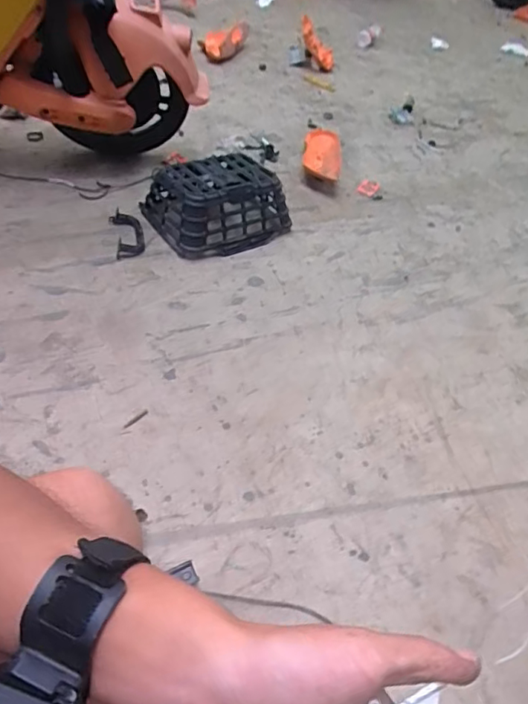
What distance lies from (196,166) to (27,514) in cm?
112.0

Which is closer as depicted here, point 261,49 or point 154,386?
point 154,386

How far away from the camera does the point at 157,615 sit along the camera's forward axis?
231mm

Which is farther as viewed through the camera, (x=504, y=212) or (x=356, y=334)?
(x=504, y=212)

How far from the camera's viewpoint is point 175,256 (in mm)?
1182

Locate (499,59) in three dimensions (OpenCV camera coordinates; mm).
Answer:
(989, -1230, 2306)

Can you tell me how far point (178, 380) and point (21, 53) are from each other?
725 mm

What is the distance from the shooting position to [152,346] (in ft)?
3.299

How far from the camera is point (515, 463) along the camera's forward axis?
95.5cm

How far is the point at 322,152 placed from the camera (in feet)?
5.120

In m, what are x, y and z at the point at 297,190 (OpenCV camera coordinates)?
(0.089, -0.437, 1.456)

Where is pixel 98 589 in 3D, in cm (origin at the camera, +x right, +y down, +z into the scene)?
(-7.4, 10.6, 23.1)

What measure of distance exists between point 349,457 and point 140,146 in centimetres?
97.7

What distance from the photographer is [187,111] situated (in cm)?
135.1

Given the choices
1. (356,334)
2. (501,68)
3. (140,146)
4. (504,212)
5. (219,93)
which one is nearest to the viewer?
(356,334)

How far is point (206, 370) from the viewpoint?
3.260 ft

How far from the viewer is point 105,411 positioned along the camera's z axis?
0.901 m

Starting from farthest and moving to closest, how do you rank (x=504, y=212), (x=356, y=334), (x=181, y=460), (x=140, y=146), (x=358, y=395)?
(x=504, y=212)
(x=140, y=146)
(x=356, y=334)
(x=358, y=395)
(x=181, y=460)

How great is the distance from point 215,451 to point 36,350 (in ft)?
1.246

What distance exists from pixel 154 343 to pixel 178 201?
37.6cm

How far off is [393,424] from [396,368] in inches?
5.39

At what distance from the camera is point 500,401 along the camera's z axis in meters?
1.048
